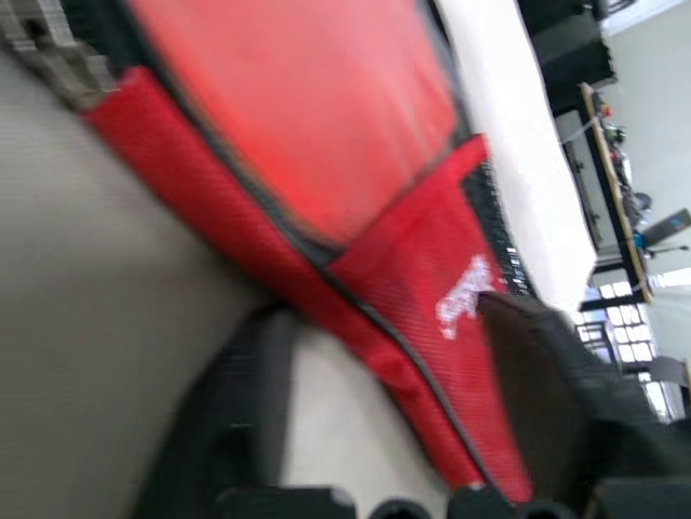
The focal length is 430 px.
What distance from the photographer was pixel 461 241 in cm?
15.6

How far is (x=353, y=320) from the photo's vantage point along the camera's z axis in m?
0.106

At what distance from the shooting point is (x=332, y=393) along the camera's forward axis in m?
0.112

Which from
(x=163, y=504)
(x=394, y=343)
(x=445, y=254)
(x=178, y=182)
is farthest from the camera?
(x=445, y=254)

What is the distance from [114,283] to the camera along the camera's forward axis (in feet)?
0.257

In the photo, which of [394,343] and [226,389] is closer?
[226,389]

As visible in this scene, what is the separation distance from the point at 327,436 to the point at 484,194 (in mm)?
131

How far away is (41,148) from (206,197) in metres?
0.029

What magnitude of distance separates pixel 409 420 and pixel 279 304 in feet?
0.210

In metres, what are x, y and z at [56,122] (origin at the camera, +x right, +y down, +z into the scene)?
(-0.052, -0.025, 0.076)

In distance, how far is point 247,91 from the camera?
100 millimetres

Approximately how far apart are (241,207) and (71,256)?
0.032 meters

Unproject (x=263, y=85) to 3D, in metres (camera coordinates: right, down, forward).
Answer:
(-0.020, -0.043, 0.105)

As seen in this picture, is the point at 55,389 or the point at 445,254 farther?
the point at 445,254

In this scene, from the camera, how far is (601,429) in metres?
0.067

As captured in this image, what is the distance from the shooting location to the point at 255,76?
104mm

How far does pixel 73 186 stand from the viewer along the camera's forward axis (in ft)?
0.250

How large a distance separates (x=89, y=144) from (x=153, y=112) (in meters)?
0.015

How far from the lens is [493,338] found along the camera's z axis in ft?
0.324

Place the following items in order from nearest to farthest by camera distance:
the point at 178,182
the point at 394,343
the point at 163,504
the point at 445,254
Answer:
the point at 163,504
the point at 178,182
the point at 394,343
the point at 445,254

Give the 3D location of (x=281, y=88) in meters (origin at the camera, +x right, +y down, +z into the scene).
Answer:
(-0.016, -0.044, 0.109)

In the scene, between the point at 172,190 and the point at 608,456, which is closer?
the point at 608,456

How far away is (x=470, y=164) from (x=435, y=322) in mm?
83
